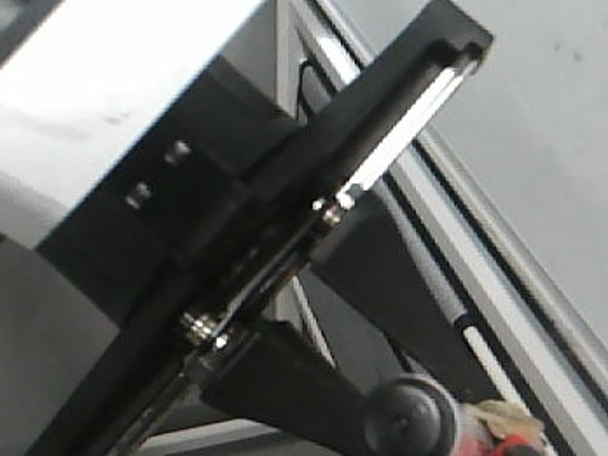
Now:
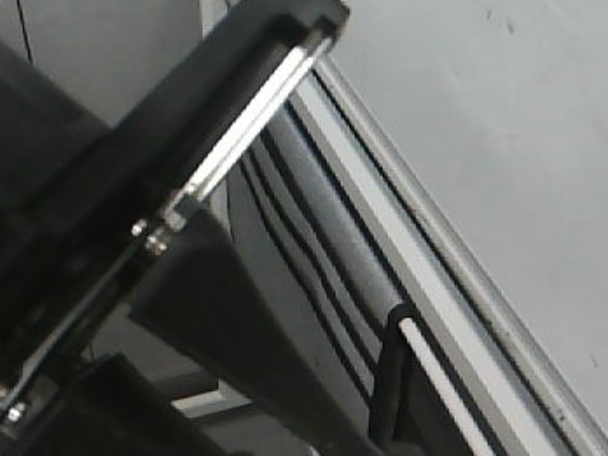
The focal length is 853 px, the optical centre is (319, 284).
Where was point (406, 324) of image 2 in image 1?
[469, 331]
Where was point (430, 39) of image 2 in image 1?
[503, 70]
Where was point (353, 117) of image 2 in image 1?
[427, 143]
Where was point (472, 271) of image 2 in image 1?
[538, 277]
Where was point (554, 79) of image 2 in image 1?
out of view
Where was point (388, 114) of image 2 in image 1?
[461, 139]
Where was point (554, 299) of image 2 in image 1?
out of view
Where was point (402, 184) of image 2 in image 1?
[473, 201]
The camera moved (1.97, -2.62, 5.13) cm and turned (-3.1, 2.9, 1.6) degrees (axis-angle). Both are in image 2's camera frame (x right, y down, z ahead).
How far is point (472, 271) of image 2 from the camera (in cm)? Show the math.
Match in image 1: (538, 277)
Lens distortion: small
Corrected for the turn = (538, 277) rotated by (3.1, -2.9, -1.6) degrees = (492, 226)
Disparity in y = 226 − 271 = -45 px
Pixels from centre = 226 − 284 = -58 px
Depth = (focal length × move down − pixels from centre × move ahead) ÷ disparity = (853 × (-2.62) − (-58) × 5.13) ÷ (-45) = (-2234.86 − (-297.54)) ÷ (-45) = -1937.32 ÷ (-45) = 43.1 cm
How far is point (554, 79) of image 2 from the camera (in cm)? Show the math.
Match in image 1: out of view, so can't triangulate
Depth by eye ≈ 33.6 cm
